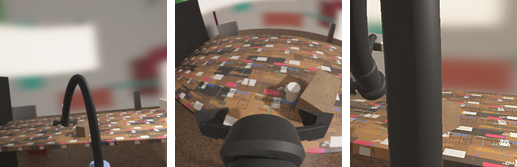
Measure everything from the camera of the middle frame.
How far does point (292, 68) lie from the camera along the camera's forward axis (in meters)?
0.343

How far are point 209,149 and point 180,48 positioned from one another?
1215mm

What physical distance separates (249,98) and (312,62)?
32.0 cm

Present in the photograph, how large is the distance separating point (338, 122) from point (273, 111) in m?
0.203

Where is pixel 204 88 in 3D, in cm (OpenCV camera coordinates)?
(-23.3, 2.0, 33.6)

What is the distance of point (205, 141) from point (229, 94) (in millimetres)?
1168

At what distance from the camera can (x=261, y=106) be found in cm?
25.1

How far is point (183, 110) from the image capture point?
1300 mm

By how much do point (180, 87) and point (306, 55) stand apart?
27.48 inches

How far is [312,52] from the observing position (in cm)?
41.9

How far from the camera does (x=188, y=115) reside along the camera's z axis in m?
1.217

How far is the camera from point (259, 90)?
0.960 ft

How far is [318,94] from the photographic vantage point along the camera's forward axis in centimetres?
16.7

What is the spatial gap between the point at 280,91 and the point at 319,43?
530mm

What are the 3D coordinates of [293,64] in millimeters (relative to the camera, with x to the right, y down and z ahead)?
(151, -82, 361)

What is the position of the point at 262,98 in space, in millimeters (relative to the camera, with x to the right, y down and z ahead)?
(13, 44, 270)

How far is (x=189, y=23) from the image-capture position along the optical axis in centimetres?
57.1

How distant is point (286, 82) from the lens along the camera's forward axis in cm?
30.0
